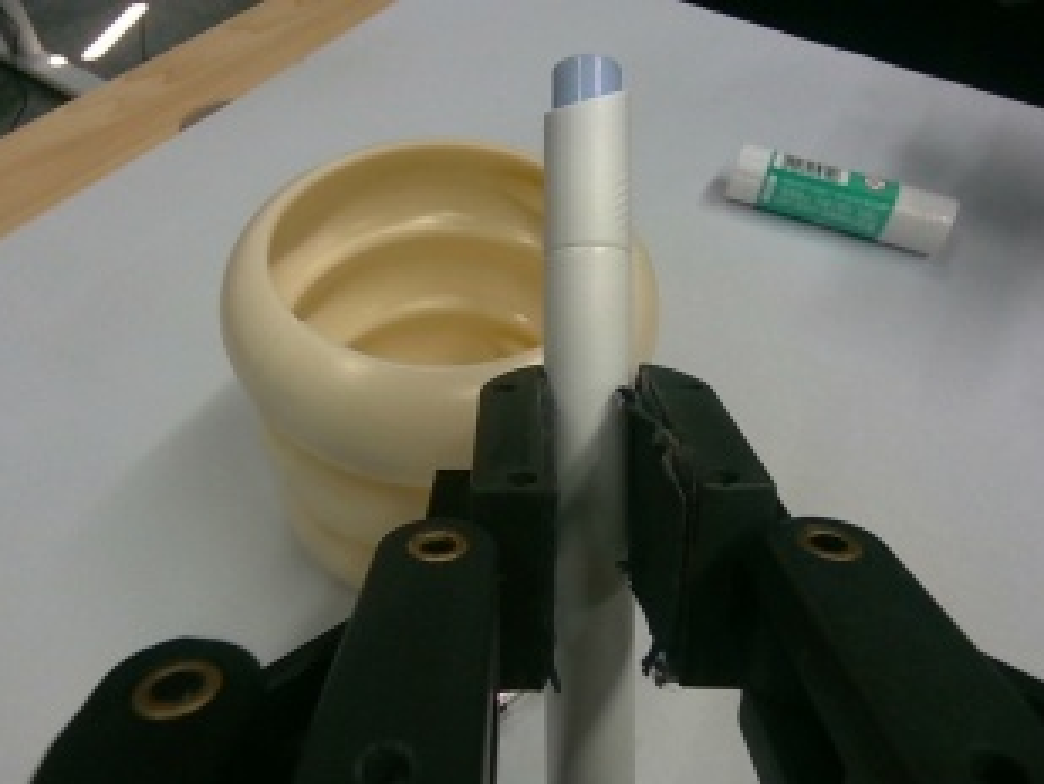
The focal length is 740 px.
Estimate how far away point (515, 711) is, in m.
0.199
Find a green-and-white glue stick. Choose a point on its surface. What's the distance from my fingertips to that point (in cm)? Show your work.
Where the fingertips would meet: at (582, 456), depth: about 11.4 cm
Green-and-white glue stick: at (842, 197), depth: about 32.1 cm
Ahead = object depth - fingertip depth = 32.1 - 11.4 = 20.7 cm
Right of the fingertips: about 13.2 cm
Down from the fingertips: about -10.0 cm
Total distance = sqrt(ahead^2 + right^2 + down^2) = sqrt(20.7^2 + 13.2^2 + (-10.0)^2) = 26.5 cm
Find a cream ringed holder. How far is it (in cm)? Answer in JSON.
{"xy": [380, 319], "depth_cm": 23.4}
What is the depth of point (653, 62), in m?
0.425
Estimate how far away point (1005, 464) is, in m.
0.262
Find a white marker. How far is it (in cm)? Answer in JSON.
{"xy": [586, 255], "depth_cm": 9.2}
